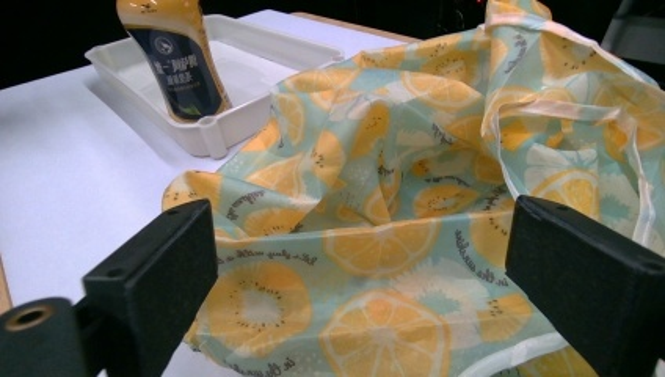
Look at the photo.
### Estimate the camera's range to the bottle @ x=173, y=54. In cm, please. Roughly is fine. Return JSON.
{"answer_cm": 27}

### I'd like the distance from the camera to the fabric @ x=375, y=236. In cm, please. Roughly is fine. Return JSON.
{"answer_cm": 15}

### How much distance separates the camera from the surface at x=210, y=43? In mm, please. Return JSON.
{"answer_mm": 552}

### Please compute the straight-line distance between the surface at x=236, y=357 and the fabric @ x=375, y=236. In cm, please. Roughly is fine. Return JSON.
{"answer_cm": 8}

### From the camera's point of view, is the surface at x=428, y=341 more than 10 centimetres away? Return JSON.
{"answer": true}

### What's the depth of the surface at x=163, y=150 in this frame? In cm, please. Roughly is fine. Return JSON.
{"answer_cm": 34}

